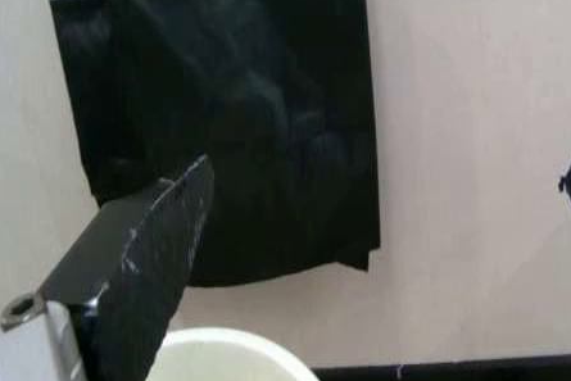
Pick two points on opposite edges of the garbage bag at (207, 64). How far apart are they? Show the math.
Real size ≈ 29.2 cm
Opposite edges: (64, 74), (369, 53)
Size in the image = √((369 - 64)² + (74 - 53)²) = 306 px
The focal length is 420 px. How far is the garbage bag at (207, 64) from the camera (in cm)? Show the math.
Distance = focal length × real size / size in the image = 420 × 29.2 / 306 = 40.1 cm
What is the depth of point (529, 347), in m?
0.579
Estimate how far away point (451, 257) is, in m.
0.540
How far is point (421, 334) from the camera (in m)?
0.577
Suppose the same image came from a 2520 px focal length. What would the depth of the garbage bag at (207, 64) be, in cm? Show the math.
Distance = focal length × real size / size in the image = 2520 × 29.2 / 306 = 240.5 cm
